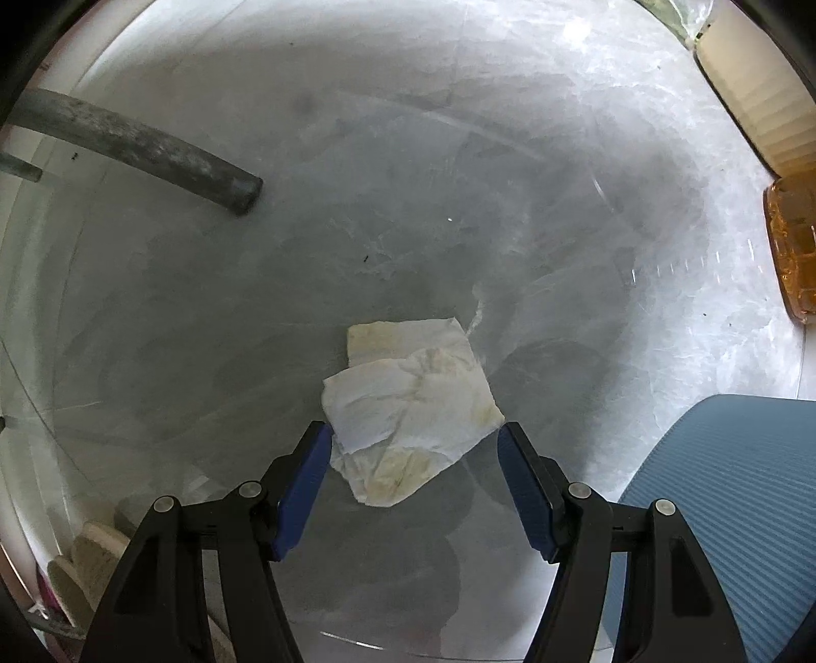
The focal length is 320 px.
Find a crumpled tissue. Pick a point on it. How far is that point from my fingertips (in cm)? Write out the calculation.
Where the fingertips would meet: pixel (416, 434), depth ≈ 12.9 cm
Crumpled tissue: pixel (411, 408), depth ≈ 11.1 cm
Ahead = object depth - fingertip depth = 11.1 - 12.9 = -1.8 cm
Right of the fingertips ≈ -0.2 cm
Down from the fingertips ≈ -1.5 cm
Total distance = √(ahead² + right² + down²) = √((-1.8)² + (-0.2)² + (-1.5)²) = 2.4 cm
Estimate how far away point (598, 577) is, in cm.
4.3
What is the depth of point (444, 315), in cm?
13.0
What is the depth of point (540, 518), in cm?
7.1
